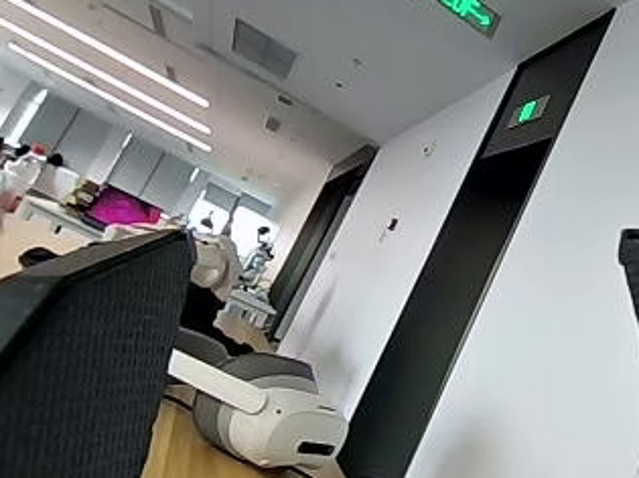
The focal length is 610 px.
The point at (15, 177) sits 1617 millimeters from the camera.
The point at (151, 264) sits 93 millimeters from the camera.
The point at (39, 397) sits 71 millimeters from the camera.
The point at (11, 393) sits 67 millimeters from the camera.
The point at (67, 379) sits 75 millimeters from the camera.
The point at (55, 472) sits 74 millimeters from the camera.
